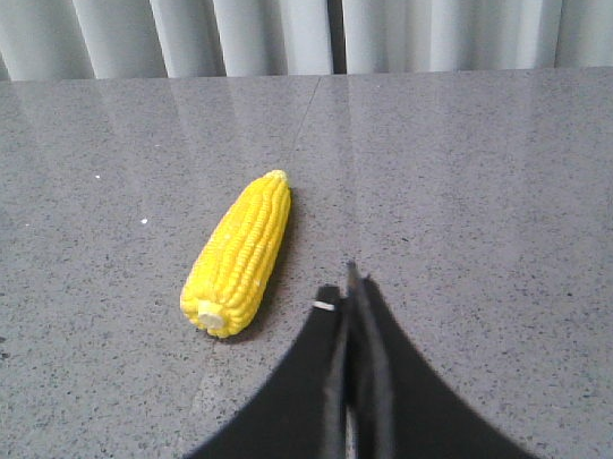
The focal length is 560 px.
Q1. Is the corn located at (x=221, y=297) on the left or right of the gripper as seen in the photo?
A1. Left, I think.

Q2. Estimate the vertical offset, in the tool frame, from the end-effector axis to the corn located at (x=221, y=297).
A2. The gripper should go 4.9 inches down.

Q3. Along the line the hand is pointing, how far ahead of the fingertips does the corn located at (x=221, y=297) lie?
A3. That'd be 8.0 inches.

